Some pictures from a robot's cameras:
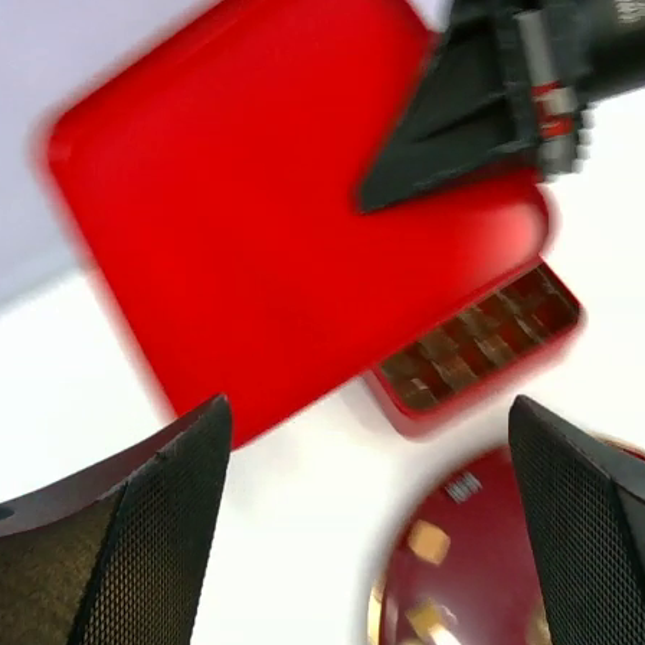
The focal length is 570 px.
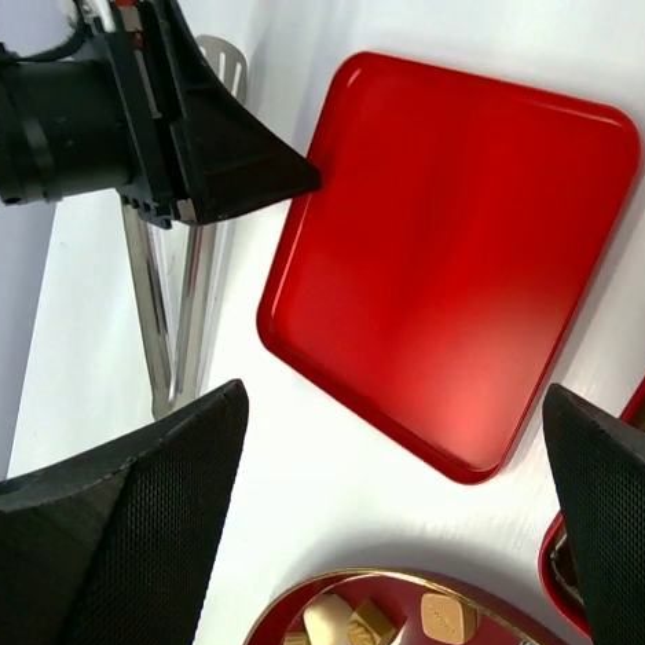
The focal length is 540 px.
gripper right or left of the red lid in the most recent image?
Left.
